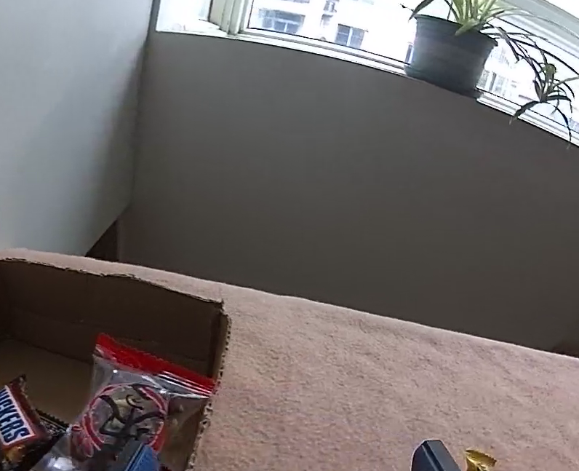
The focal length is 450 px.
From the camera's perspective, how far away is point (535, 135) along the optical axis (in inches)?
27.67

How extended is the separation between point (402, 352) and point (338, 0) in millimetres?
1317

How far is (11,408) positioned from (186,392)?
9.1 centimetres

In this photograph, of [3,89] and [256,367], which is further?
[3,89]

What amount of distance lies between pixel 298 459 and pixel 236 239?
603 mm

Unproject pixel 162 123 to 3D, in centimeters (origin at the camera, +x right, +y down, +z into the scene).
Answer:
(-21.0, -19.6, 72.2)

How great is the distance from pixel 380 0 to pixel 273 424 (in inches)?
56.12

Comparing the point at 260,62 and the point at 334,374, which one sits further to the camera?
the point at 260,62

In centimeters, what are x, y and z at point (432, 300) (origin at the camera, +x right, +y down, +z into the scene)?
(28.1, 12.0, 83.9)

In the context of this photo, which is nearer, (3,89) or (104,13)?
(3,89)

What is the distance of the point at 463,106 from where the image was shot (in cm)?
69.3

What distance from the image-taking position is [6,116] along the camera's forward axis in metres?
0.34

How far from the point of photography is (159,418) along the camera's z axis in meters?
0.14

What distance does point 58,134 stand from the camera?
0.45 m

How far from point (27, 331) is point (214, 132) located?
533 millimetres

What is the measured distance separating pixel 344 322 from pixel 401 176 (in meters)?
0.46

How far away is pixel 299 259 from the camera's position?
2.670ft

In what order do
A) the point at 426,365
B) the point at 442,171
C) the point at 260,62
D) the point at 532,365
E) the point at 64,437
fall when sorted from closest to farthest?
the point at 64,437
the point at 426,365
the point at 532,365
the point at 260,62
the point at 442,171

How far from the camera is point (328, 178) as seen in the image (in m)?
0.75

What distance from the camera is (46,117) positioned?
41.8 centimetres

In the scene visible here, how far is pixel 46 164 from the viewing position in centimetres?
44.0

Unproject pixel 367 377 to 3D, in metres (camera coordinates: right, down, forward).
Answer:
(0.055, 0.097, 0.295)

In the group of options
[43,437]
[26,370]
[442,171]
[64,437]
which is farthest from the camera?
[442,171]
